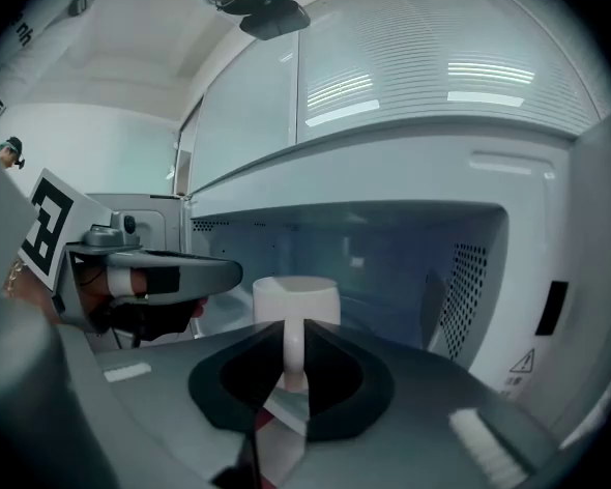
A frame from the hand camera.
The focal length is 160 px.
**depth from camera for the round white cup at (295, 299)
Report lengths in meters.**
0.108

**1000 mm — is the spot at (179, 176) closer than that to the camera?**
no

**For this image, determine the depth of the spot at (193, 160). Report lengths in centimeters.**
122.1

